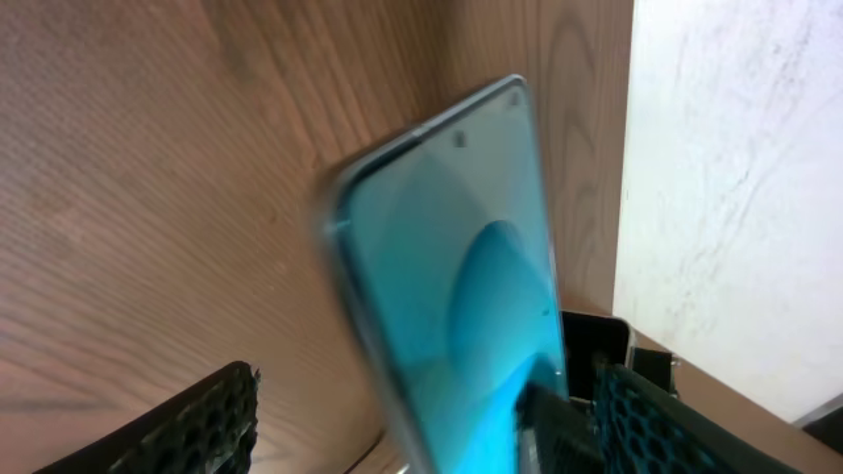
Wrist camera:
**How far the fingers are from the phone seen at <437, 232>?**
0.039 m

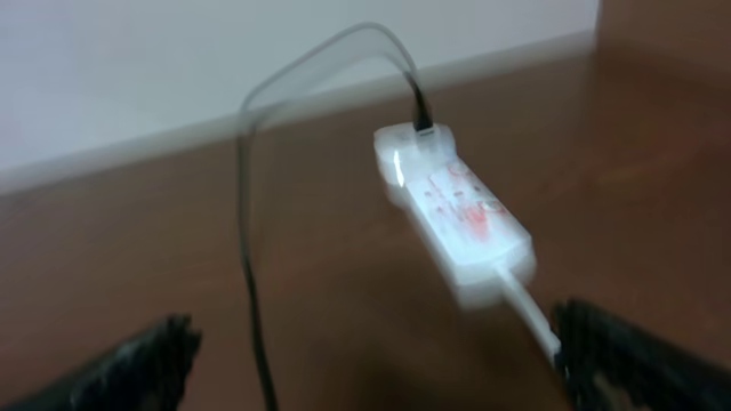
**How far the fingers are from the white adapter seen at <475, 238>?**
0.186 m

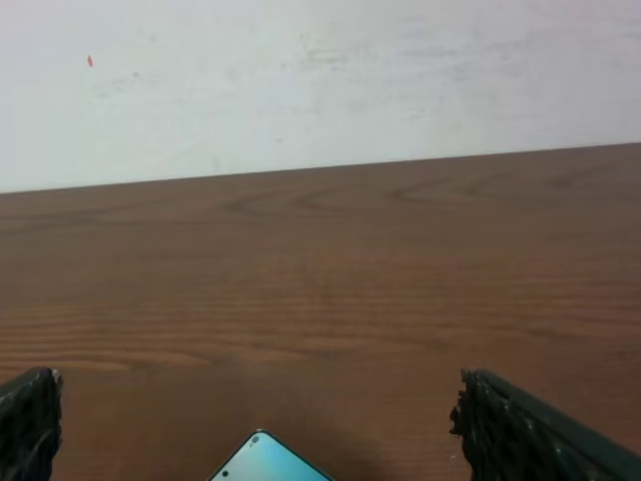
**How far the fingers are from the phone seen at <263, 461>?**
0.177 m

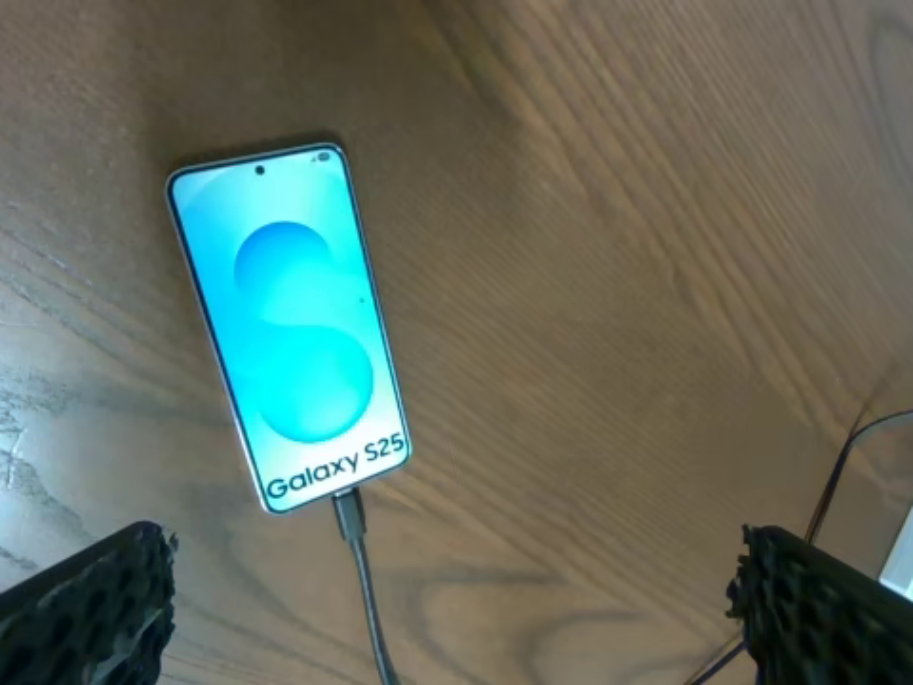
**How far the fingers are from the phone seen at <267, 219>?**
0.180 m

